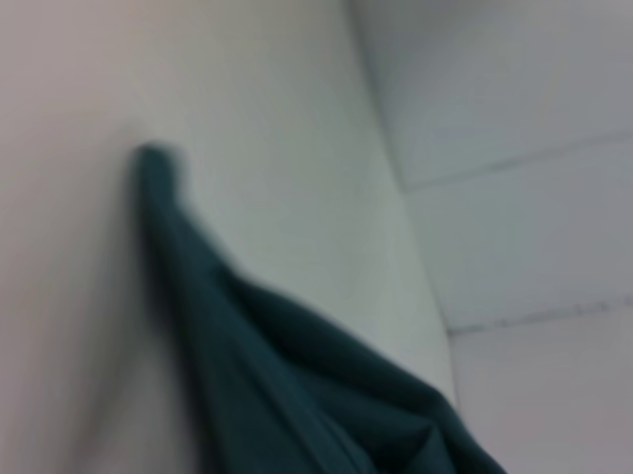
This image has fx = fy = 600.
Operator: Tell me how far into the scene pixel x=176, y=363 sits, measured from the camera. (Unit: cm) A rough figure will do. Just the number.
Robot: 25
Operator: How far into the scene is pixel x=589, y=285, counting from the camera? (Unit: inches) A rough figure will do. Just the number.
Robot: 44
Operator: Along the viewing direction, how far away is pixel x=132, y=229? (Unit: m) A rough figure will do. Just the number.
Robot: 0.24
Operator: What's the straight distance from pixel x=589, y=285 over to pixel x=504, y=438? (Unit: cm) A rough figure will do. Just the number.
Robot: 32
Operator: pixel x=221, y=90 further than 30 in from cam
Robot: No.
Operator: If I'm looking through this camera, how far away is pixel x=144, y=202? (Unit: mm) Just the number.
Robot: 245
